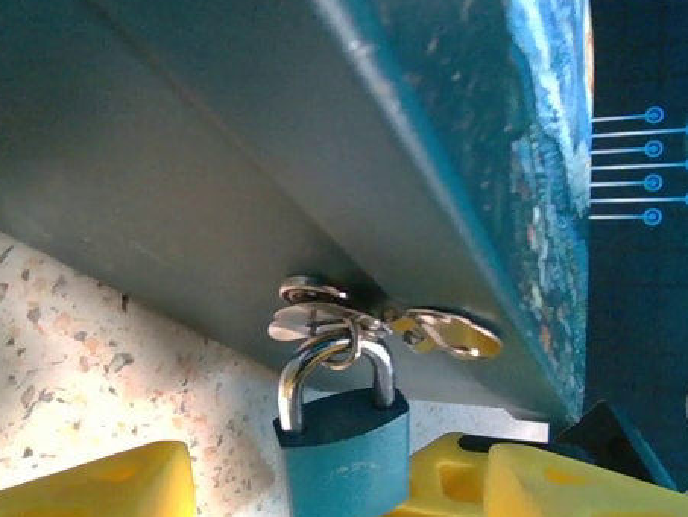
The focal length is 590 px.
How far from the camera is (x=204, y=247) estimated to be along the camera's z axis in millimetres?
81

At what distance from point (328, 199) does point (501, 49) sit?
31 mm

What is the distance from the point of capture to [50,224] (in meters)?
0.083

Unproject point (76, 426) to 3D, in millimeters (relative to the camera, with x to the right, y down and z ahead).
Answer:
(-51, 32, 111)

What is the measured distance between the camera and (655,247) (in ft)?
2.081

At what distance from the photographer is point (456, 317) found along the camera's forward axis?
8.4cm

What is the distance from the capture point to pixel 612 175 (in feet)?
2.165

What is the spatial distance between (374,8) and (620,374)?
68.2 centimetres

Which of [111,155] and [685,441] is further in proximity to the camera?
[685,441]

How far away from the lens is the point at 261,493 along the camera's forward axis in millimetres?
164

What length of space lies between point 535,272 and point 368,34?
0.061 m

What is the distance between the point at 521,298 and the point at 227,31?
0.058m

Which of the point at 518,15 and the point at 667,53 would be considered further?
the point at 667,53

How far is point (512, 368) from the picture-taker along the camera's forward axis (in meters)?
0.109

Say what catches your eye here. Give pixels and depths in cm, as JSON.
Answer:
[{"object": "padlock", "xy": [345, 458], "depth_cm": 10.2}]

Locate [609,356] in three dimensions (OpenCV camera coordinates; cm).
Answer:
(28.8, 10.6, 64.6)

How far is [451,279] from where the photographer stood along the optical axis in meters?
0.074

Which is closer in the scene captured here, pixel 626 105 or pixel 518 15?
pixel 518 15
